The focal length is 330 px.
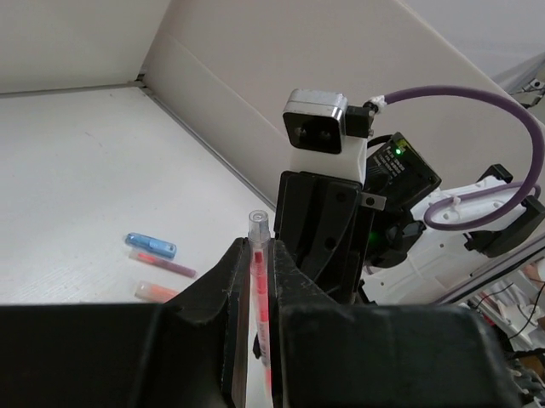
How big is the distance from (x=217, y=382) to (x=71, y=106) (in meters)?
0.786

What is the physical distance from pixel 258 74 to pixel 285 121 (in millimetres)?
658

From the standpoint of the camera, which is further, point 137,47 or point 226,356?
point 137,47

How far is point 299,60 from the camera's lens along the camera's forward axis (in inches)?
30.95

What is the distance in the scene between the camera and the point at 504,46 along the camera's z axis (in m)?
1.447

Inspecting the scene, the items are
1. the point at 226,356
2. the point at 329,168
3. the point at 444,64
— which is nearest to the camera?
the point at 226,356

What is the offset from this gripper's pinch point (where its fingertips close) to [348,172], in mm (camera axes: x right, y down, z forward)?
(60, -43, 97)

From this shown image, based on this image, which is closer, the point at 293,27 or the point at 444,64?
the point at 444,64

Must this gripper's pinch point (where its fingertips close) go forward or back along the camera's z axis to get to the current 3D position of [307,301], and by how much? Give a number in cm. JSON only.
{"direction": "back", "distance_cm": 7.1}

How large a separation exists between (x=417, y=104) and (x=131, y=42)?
67.7 cm

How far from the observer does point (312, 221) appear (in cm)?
23.8

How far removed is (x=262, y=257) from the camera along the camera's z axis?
0.132 m

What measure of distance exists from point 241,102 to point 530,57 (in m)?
1.383

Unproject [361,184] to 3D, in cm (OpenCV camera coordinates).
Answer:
(6.4, -1.8, 24.6)

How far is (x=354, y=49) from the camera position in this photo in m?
0.737

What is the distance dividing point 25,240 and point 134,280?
0.156m

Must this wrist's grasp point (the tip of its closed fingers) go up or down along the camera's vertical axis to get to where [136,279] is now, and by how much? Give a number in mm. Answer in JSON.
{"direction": "down", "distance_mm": 94}

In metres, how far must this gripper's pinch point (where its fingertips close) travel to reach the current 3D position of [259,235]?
0.016

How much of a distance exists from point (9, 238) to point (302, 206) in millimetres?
434

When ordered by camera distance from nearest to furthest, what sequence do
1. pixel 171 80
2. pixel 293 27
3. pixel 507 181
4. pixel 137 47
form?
pixel 507 181 → pixel 293 27 → pixel 137 47 → pixel 171 80

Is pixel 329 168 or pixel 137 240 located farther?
pixel 137 240

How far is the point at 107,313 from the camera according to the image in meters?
0.034

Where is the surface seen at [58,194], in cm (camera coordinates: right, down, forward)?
(-35.0, -2.4, 53.3)

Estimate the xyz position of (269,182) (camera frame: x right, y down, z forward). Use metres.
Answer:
(-0.015, -0.075, 0.942)

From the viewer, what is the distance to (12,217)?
46.6cm

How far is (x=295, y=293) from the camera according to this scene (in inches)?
3.34

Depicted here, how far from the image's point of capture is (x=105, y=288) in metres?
0.477
